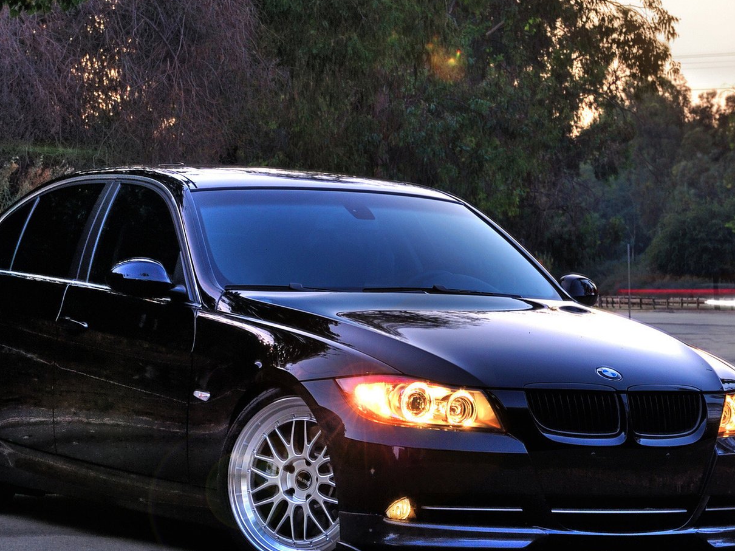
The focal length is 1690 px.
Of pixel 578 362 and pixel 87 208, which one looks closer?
pixel 578 362

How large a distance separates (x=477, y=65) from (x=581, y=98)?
624 centimetres

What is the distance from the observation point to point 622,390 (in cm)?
607

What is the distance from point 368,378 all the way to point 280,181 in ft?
6.19

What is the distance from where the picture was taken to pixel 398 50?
3658 centimetres

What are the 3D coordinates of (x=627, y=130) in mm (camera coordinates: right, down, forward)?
(8603, -4811, 55998)

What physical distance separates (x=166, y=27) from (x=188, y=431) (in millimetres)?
21649

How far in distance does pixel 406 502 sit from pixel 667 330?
112 ft

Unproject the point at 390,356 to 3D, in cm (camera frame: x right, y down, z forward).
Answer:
(8, 29, 601)

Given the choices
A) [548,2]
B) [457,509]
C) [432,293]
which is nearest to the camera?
[457,509]

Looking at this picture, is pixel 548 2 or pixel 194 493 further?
pixel 548 2

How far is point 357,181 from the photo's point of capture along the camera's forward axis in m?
7.97

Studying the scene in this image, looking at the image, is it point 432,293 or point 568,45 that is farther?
point 568,45

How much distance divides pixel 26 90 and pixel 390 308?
61.1 feet

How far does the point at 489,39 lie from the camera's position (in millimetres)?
52646

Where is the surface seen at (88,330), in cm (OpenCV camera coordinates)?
(-121, 24, 728)

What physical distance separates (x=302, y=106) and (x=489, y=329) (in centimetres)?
2792

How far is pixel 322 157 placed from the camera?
35.9 metres

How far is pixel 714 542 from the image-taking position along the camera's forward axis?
20.4 feet

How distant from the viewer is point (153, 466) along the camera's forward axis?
6.80 m

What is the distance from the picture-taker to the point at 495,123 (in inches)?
1608

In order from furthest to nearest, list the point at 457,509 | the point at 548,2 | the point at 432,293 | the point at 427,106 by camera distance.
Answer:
1. the point at 548,2
2. the point at 427,106
3. the point at 432,293
4. the point at 457,509

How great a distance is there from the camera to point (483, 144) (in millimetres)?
40001
